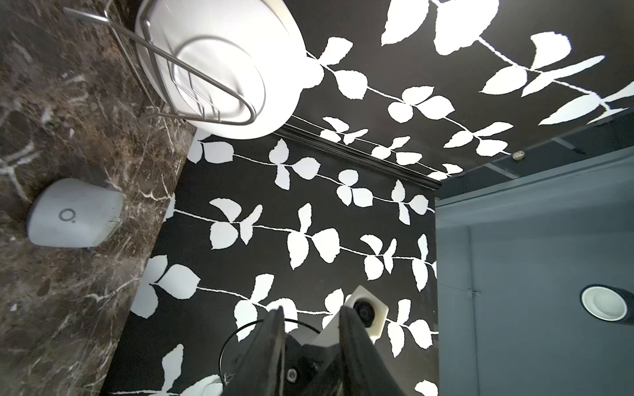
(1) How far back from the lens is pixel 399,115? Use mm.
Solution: roughly 639 millimeters
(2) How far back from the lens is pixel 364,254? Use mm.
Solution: roughly 767 millimeters
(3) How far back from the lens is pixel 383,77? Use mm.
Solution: roughly 534 millimeters
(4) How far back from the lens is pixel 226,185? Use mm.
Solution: roughly 675 millimeters
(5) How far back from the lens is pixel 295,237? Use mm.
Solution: roughly 704 millimeters
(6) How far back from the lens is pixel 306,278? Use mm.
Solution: roughly 683 millimeters
